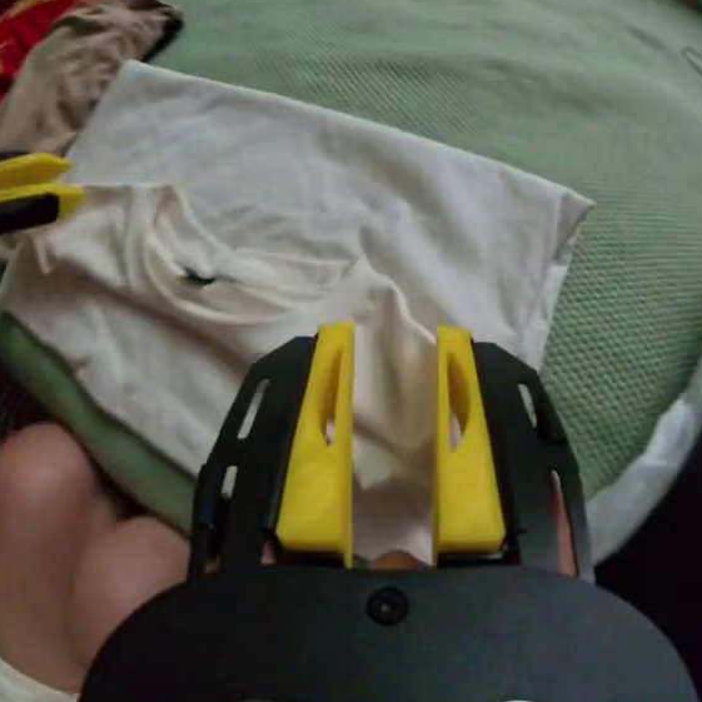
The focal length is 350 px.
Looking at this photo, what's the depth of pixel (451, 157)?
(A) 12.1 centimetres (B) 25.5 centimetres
(B) 25.5 centimetres

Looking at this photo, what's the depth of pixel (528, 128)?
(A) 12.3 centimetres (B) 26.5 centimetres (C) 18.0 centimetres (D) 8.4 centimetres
(B) 26.5 centimetres

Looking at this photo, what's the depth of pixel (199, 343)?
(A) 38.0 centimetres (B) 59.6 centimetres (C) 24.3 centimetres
(C) 24.3 centimetres

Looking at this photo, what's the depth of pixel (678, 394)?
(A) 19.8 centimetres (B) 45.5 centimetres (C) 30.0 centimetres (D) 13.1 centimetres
(A) 19.8 centimetres

